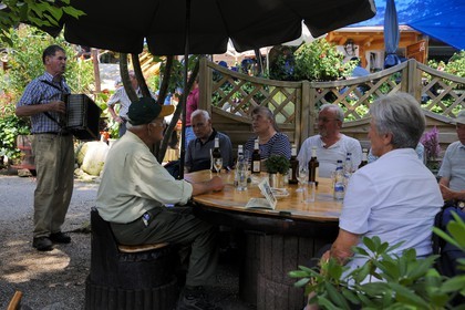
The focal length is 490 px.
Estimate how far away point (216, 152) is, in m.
3.708
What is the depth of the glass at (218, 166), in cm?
348.0
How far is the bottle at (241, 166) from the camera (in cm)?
303.4
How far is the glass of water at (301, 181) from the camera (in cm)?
298.0
